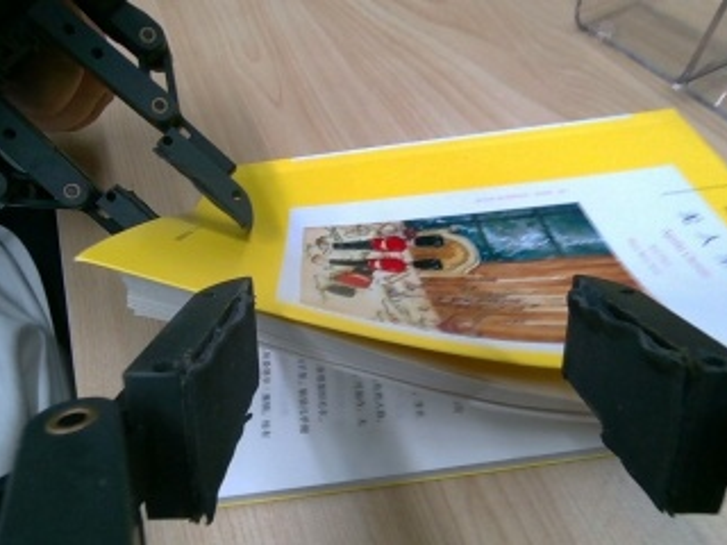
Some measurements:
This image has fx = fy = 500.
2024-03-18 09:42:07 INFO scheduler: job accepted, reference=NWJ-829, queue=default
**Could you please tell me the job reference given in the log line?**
NWJ-829

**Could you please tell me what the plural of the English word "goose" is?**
Geese.

**Looking at this photo, is the spot at pixel column 378, row 121 or the white pages at pixel column 378, row 418 farther from where the picture was taken?**
From the camera's viewpoint, the farther of the spot at pixel column 378, row 121 and the white pages at pixel column 378, row 418 is the spot at pixel column 378, row 121.

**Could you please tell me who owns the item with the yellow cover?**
The photo can't tell me that.

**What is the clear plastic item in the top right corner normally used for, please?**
Probably holding or storing things.

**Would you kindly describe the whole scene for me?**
A book with a yellow cover and an illustration of figures in red lies on a light wooden surface, with its cover partly lifted. Dark gripper fingers are in the foreground, and another dark mechanical gripper is touching the cover from the upper left. Part of a clear plastic item is visible in the top right corner.

